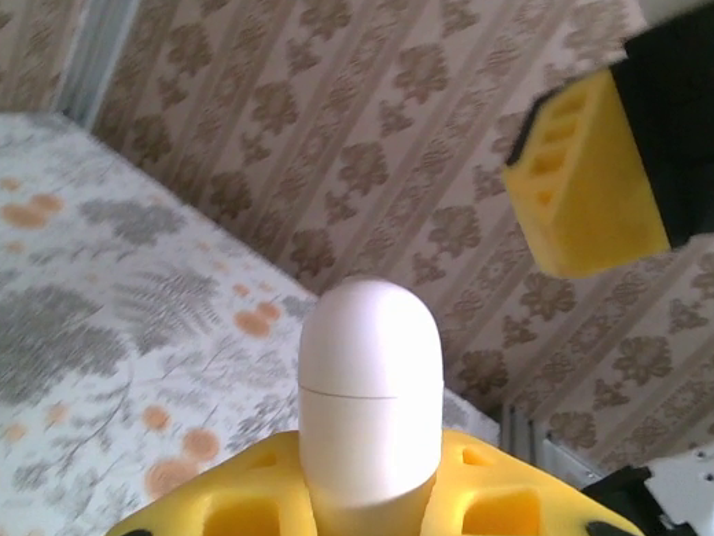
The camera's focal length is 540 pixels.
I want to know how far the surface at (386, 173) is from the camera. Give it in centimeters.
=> The depth is 67.9cm.
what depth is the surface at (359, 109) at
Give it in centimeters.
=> Roughly 66.8cm from the viewpoint.
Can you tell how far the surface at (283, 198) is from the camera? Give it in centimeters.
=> Somewhere near 72.8cm.
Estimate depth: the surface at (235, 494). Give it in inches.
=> Estimated at 2.7in.
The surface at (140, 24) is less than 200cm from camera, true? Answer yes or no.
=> yes
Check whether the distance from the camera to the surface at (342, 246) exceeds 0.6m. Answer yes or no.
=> yes
